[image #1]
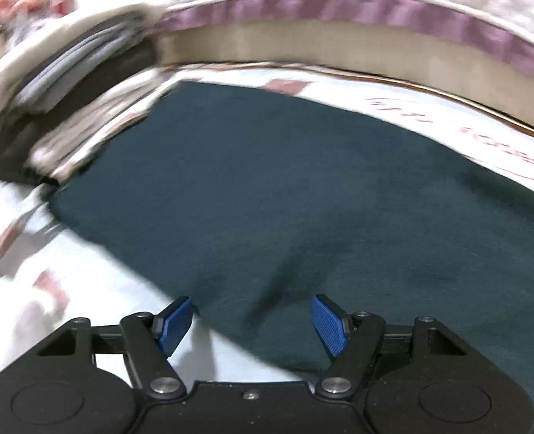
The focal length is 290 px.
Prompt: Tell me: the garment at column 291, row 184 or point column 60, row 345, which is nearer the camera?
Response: Point column 60, row 345, I think.

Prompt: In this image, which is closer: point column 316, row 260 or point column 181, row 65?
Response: Point column 316, row 260 sits closer.

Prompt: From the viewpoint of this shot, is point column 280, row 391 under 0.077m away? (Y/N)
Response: Y.

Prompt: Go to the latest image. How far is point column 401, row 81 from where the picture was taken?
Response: Estimated at 0.352m.

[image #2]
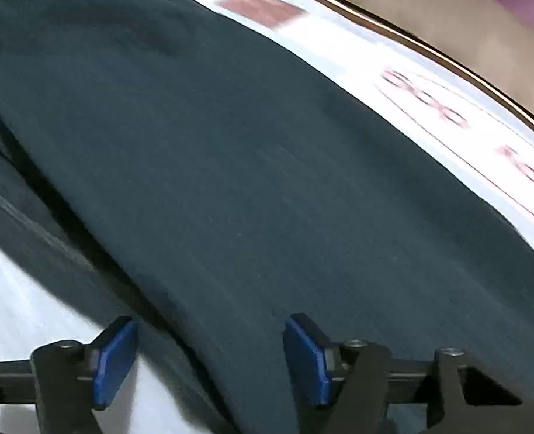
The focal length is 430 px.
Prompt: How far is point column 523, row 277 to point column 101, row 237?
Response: Somewhere around 0.193m.

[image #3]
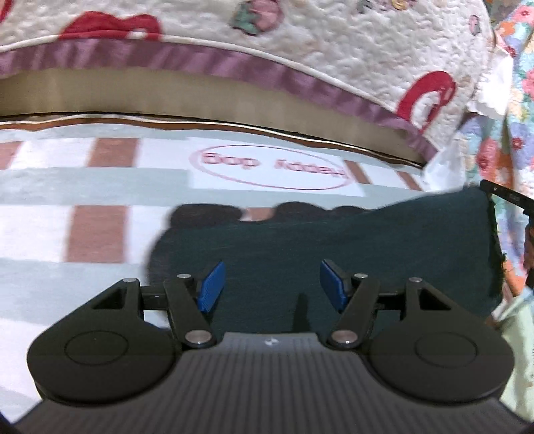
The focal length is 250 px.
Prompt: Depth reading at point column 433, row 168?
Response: It's roughly 0.607m from the lens.

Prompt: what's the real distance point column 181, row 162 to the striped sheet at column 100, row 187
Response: ~0.112m

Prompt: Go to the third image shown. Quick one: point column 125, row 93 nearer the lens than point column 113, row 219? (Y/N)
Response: N.

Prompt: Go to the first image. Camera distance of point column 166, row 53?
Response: Point column 166, row 53 sits about 0.559m away.

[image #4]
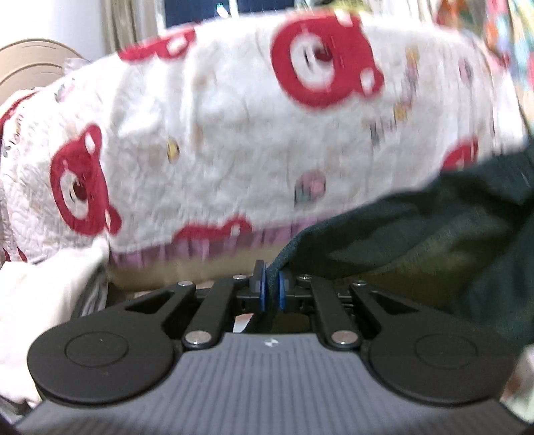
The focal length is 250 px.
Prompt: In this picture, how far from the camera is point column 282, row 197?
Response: Depth: 0.513m.

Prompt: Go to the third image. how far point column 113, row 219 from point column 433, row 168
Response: 0.751m

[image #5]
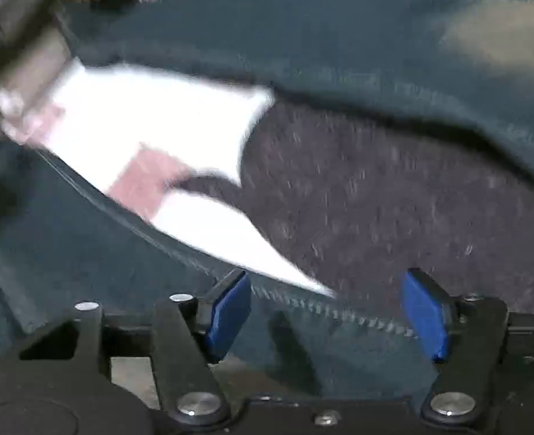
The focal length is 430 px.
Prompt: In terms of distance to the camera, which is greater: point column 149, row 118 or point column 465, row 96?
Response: My answer is point column 149, row 118.

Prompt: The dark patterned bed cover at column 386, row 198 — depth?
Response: The camera is 0.202m from the dark patterned bed cover at column 386, row 198.

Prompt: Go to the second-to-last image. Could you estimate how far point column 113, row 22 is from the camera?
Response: Looks like 1.452m.

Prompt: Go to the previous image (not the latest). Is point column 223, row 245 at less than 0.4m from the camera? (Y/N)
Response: N.

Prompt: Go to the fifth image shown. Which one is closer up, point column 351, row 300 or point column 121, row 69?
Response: Going with point column 351, row 300.

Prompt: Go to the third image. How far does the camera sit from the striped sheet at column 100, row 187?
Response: About 0.241m.

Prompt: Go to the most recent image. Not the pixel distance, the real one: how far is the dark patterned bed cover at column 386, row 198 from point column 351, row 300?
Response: 0.053m or so.

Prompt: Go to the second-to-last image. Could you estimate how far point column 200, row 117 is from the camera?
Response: Close to 0.431m.

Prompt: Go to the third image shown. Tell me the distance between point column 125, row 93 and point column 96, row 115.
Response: Roughly 0.059m.

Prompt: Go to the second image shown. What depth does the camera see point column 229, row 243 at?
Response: The camera is 0.168m from point column 229, row 243.

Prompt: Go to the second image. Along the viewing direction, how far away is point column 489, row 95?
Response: It's 0.366m away.

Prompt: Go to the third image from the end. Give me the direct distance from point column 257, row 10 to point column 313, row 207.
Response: My estimate is 0.297m.

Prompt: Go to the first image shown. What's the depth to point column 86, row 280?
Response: Around 0.180m.

